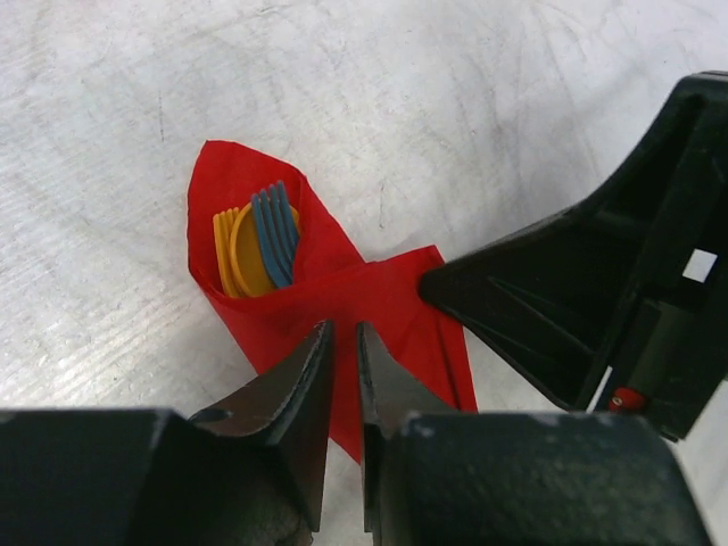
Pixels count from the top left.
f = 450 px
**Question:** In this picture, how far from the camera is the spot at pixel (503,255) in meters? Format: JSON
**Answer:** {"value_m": 0.157}

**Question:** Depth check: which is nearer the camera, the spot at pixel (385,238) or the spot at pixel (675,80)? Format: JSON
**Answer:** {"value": "spot at pixel (385,238)"}

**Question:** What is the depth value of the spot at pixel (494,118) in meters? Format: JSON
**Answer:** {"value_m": 0.238}

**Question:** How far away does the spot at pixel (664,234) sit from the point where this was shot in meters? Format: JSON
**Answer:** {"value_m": 0.109}

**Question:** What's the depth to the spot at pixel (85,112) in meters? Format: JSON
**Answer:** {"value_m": 0.171}

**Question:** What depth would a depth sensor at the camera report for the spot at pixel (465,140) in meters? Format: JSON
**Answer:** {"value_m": 0.230}

